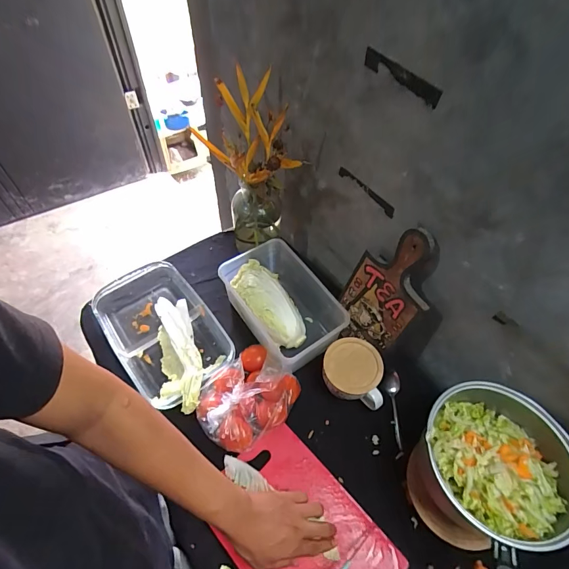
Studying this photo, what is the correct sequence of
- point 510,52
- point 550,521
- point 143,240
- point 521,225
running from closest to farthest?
point 510,52, point 521,225, point 550,521, point 143,240

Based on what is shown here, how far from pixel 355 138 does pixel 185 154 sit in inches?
90.74

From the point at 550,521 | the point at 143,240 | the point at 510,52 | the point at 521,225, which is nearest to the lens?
the point at 510,52

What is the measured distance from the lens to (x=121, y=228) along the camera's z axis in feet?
6.06

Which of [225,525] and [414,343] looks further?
[414,343]

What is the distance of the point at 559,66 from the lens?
1.081 ft

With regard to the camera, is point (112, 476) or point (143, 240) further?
point (143, 240)

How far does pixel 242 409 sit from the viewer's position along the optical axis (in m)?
0.60

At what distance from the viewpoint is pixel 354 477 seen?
1.959 ft

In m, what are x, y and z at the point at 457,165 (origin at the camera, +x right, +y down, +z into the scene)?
(0.211, -0.145, 0.446)

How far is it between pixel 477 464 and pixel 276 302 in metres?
0.40

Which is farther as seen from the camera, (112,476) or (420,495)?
(420,495)

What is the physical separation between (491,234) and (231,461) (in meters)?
0.51

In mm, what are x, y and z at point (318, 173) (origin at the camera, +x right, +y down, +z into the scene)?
(63, -207, 680)

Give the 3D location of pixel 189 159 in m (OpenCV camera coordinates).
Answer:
(-0.661, -0.867, 2.549)

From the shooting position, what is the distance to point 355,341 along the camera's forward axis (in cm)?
65.1

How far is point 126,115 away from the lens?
1704 mm

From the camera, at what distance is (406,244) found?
54.4 centimetres

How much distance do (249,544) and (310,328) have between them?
397 millimetres

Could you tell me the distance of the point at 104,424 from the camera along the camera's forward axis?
0.36m

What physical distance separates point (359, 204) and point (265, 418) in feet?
1.31

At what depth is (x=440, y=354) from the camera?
0.65 metres

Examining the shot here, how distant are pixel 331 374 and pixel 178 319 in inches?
11.89
